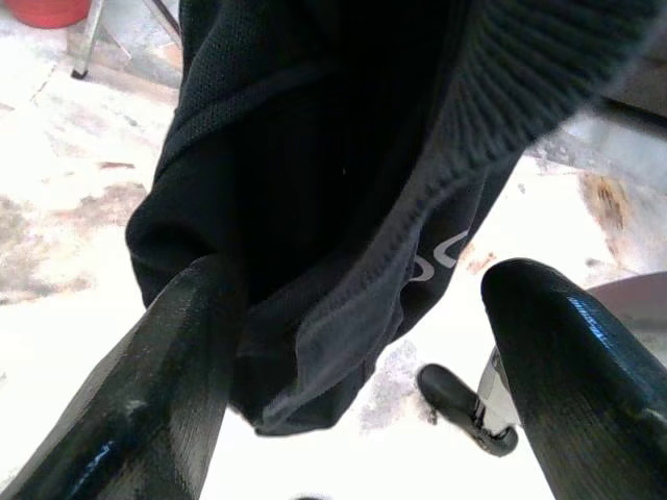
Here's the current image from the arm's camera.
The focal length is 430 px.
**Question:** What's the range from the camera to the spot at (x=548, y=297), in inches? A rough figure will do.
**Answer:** Along the camera's viewing axis, the spot at (x=548, y=297) is 3 inches out.

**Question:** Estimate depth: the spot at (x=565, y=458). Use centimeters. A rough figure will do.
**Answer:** Along the camera's viewing axis, the spot at (x=565, y=458) is 7 centimeters out.

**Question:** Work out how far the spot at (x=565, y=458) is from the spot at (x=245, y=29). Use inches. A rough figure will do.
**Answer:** The direct distance between the spot at (x=565, y=458) and the spot at (x=245, y=29) works out to 4 inches.

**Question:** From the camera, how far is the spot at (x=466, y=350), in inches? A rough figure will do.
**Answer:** Seen from the camera, the spot at (x=466, y=350) lies at a depth of 29 inches.

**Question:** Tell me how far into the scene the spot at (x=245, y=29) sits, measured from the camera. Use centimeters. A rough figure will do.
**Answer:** Measured from the camera, the spot at (x=245, y=29) is 8 centimeters away.

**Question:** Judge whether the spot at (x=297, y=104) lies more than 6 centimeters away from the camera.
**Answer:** yep

